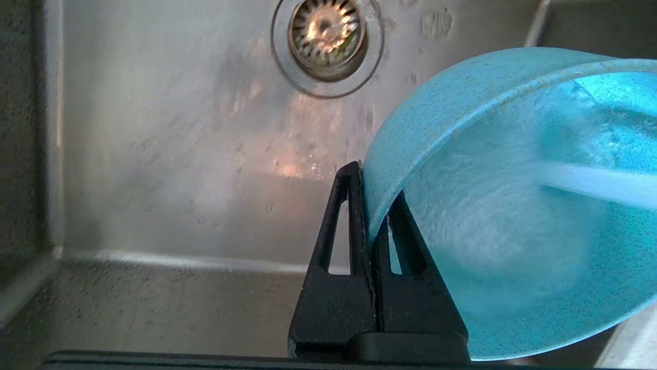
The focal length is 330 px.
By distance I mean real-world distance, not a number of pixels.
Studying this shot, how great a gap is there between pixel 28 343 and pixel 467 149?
328mm

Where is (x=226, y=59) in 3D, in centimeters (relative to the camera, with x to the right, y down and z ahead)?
(-10.0, -12.2, 30.9)

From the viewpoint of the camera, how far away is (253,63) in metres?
0.32

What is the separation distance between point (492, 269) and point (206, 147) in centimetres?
28.1

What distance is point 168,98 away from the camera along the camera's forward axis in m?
0.31

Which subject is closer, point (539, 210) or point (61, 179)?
point (539, 210)

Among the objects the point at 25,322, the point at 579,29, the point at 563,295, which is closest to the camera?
the point at 563,295

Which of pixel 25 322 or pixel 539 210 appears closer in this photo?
pixel 539 210

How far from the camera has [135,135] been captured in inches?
12.21

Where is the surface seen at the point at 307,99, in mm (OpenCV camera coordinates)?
(-26, -93, 344)

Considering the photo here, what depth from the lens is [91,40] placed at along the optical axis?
10.81 inches

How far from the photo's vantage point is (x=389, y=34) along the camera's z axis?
1.121 ft

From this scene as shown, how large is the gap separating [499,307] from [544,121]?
80mm

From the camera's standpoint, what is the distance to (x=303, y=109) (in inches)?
13.64

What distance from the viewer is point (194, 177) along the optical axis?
34.0 centimetres

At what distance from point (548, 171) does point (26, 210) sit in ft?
1.26

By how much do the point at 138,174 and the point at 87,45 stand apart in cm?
11.8

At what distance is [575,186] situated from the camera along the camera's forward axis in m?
0.14

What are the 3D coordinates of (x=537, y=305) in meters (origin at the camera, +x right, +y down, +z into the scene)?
(0.084, 0.048, 0.137)

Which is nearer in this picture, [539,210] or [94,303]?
[539,210]

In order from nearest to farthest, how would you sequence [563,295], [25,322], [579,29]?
[563,295]
[25,322]
[579,29]

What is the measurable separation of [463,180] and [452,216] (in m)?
0.02

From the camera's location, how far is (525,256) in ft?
0.48
